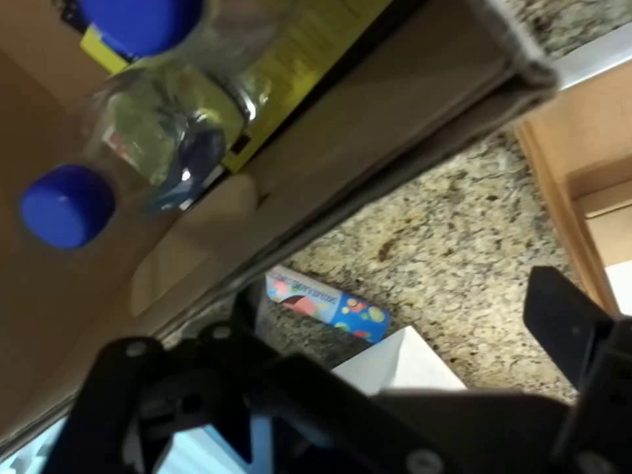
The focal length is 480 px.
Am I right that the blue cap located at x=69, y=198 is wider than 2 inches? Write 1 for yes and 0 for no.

0

